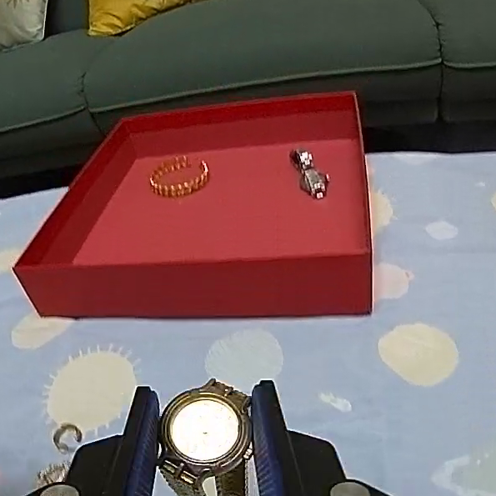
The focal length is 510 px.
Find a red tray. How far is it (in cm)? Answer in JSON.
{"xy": [296, 264], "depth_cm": 28.7}
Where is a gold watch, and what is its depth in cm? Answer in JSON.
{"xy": [203, 426], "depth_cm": 11.4}
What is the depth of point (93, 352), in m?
0.333
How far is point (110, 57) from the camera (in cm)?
100.8
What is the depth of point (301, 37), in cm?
86.9
